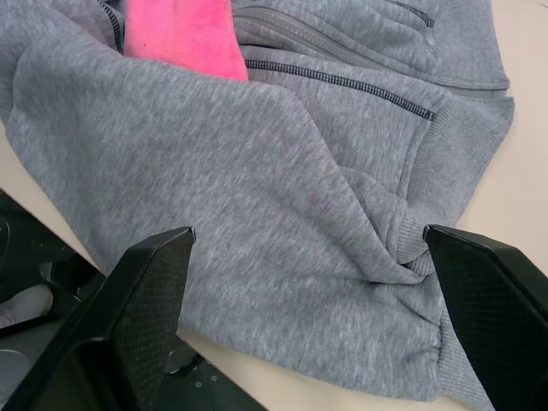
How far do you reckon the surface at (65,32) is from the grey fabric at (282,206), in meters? approx. 0.119 metres
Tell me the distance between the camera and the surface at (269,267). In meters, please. approx. 0.150 metres
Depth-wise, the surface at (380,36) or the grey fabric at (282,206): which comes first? the grey fabric at (282,206)
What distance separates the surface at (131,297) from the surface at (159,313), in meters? approx. 0.014 metres
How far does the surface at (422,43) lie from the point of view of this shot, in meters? approx. 0.205 metres
